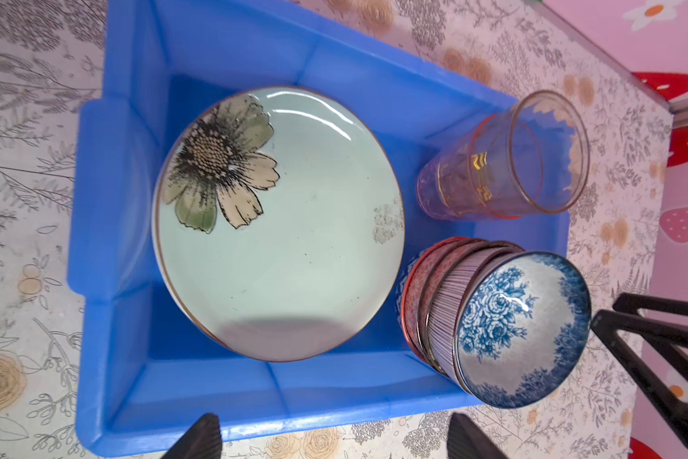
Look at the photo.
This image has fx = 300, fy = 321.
> i need the depth for the plastic bin located at (205, 37)
In centimetres, please. Roughly is fine. Digits only.
20
> Any idea how wide the plate located at (281, 220) is (centimetres)? Roughly is fine. Digits only.
20
> What is the distance between the plate located at (281, 220) and the plastic bin located at (205, 37), measured point to point (centimetres)? Roughly is fine. Digits only.
12
